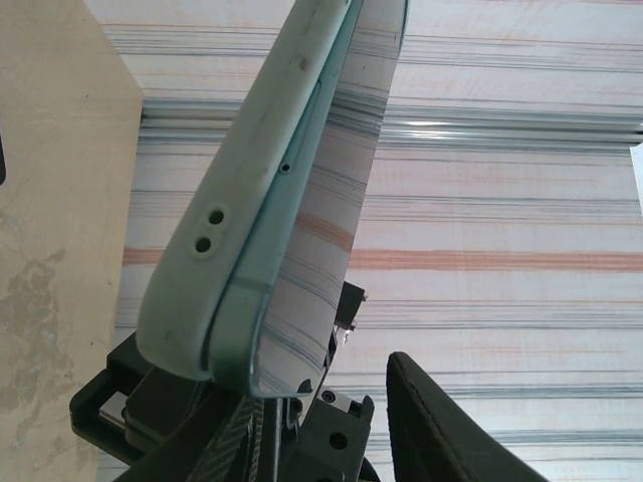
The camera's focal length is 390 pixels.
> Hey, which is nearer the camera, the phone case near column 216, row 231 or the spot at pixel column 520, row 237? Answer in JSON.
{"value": "phone case near column 216, row 231"}
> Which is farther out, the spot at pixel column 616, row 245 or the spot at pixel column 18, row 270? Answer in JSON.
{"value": "spot at pixel column 616, row 245"}
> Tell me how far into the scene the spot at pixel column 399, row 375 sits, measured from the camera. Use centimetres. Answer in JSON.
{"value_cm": 9.2}
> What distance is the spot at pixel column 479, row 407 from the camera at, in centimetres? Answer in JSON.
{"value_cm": 65.2}
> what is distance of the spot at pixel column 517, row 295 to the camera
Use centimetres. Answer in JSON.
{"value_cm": 69.8}
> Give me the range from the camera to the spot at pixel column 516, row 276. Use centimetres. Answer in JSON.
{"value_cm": 70.7}
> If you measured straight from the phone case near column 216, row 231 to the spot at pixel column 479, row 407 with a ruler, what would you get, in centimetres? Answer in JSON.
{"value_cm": 70.8}
